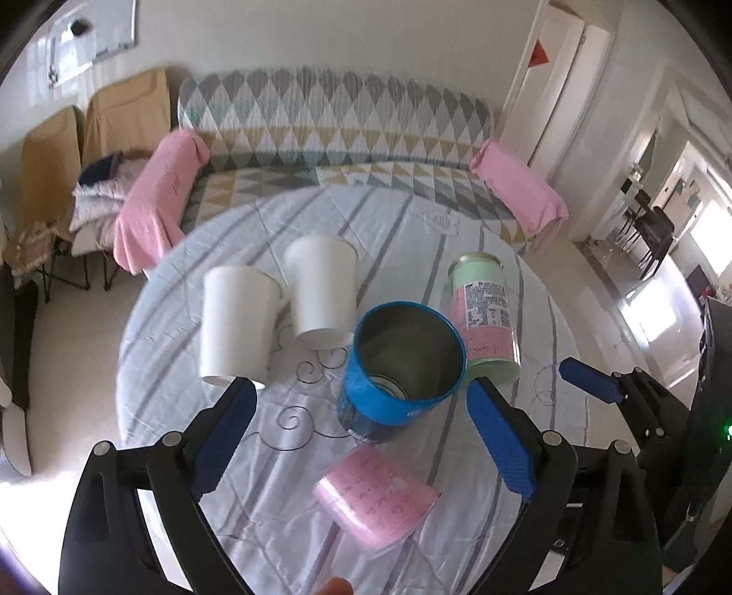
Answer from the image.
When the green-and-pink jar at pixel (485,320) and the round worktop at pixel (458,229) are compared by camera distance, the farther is the round worktop.
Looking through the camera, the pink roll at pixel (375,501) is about 14 centimeters away.
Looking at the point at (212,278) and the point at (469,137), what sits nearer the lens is the point at (212,278).
